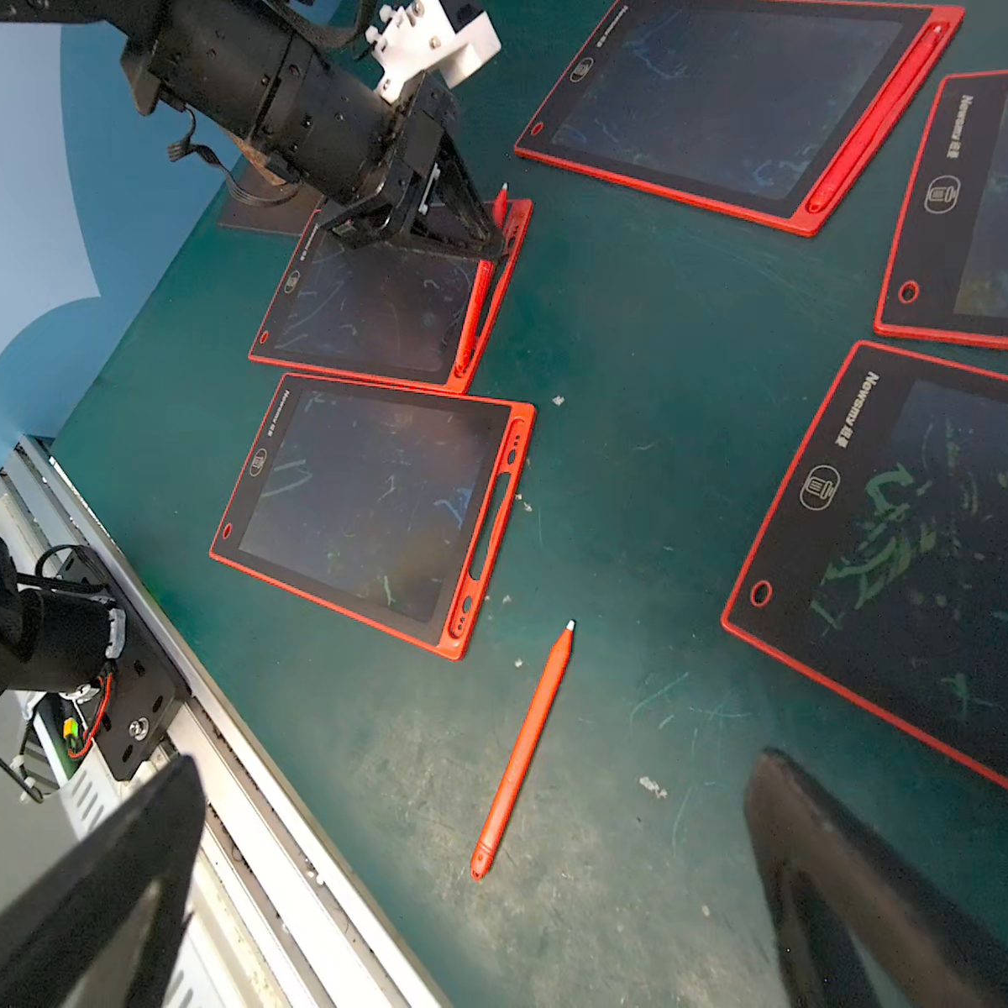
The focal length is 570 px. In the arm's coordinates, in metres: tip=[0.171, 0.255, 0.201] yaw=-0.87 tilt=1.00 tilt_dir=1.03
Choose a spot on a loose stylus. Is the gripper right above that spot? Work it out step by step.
Loose stylus: pixel (522, 750)
Where the gripper would land: (657, 780)
Gap right in the picture ≈ -0.062 m
Gap up in the picture ≈ 0.012 m
Picture right, in the arm's axes = (cos(yaw), sin(yaw)) = (cos(-0.87), sin(-0.87)) = (0.645, -0.764)
Picture up, in the arm's axes = (-sin(yaw), cos(yaw)) = (0.764, 0.645)
Move = gap right × picture right + gap up × picture up = -0.062 × (0.645, -0.764) + 0.012 × (0.764, 0.645) = (-0.031, 0.055) m
New position = tip + move = (0.171, 0.255) + (-0.031, 0.055) = (0.140, 0.310) m
Length of the move = √((-0.031)² + 0.055²) = 0.063 m
Lined up (within 0.02 m)? 0.063 ≥ 0.02, so no
